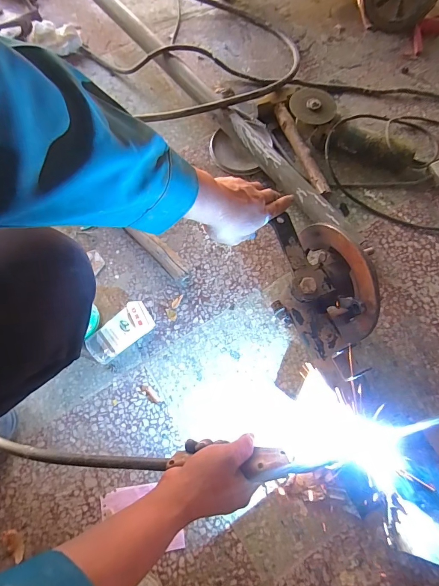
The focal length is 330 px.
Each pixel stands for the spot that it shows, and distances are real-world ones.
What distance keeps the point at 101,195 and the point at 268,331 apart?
0.432m

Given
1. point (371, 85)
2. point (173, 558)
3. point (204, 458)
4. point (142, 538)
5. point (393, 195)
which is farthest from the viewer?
point (371, 85)

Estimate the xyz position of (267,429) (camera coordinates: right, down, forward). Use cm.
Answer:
(8.4, 23.7, 58.1)

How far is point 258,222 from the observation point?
0.487m

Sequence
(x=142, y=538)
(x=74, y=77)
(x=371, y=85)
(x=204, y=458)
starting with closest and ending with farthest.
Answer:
(x=74, y=77) → (x=142, y=538) → (x=204, y=458) → (x=371, y=85)

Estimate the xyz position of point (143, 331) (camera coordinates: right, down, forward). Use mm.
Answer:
(-144, 73, 637)

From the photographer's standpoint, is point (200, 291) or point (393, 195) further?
point (393, 195)

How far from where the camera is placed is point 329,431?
0.555 metres

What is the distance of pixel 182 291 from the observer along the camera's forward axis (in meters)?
0.676

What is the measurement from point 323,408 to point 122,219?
453mm

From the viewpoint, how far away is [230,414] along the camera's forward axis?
0.597 metres

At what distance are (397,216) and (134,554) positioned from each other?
0.764m

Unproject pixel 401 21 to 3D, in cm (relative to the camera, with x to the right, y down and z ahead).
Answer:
(50.3, -75.1, 92.3)

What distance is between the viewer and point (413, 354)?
25.06 inches

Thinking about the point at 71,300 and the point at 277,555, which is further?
the point at 277,555

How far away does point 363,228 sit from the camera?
0.731 m

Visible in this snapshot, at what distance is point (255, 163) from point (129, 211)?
0.513 meters

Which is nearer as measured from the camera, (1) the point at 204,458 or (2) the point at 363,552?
(1) the point at 204,458

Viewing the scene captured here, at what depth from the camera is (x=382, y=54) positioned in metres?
0.927

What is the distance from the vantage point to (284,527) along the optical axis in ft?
1.762

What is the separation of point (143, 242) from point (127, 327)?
0.172 m

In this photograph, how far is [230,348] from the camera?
2.091ft

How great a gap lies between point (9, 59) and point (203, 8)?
3.419ft
